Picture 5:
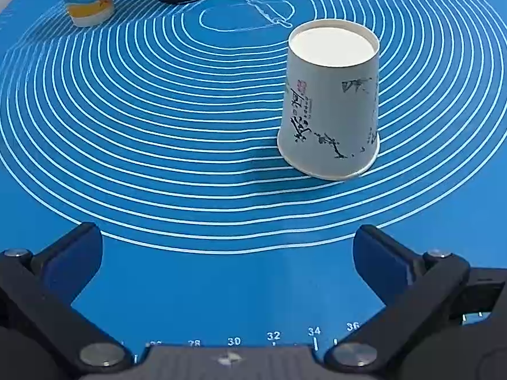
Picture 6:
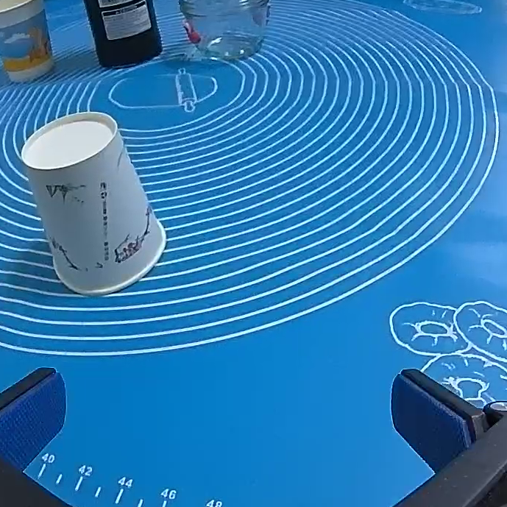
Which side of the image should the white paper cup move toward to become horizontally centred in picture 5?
left
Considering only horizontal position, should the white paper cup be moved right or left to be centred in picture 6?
right
